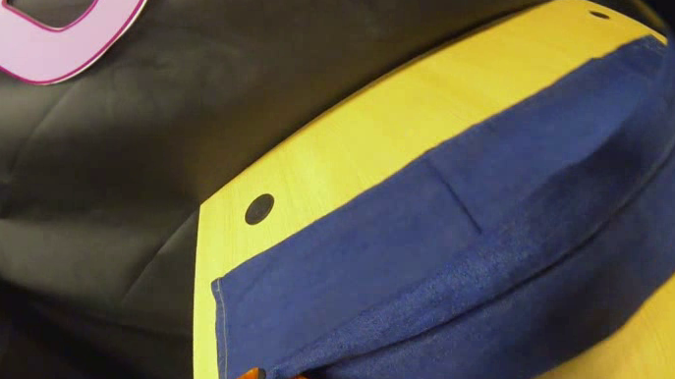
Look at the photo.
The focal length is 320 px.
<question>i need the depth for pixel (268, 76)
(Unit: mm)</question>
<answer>That's 439 mm.</answer>
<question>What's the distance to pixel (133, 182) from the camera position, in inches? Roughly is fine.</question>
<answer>Depth: 19 in.</answer>
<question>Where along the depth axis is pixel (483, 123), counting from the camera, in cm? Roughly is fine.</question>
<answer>It's 31 cm away.</answer>
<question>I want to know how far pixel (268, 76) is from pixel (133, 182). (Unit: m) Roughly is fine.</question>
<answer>0.31 m</answer>
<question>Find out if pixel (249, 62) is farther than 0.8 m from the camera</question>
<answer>no</answer>
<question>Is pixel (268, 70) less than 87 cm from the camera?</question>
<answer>yes</answer>
